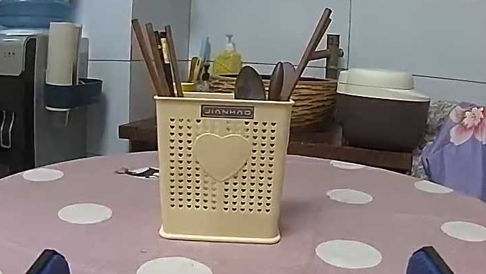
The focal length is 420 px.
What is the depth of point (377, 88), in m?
0.91
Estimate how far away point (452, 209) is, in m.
0.55
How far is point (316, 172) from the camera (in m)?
0.74
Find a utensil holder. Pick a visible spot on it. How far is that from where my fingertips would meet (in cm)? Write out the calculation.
Where the fingertips would meet: at (241, 247), depth ≈ 12.9 cm
Utensil holder: at (220, 148), depth ≈ 42.3 cm
Ahead = object depth − fingertip depth = 42.3 − 12.9 = 29.4 cm
Right of the fingertips ≈ -1.9 cm
Down from the fingertips ≈ -1.9 cm
Total distance = √(ahead² + right² + down²) = √(29.4² + (-1.9)² + (-1.9)²) = 29.5 cm
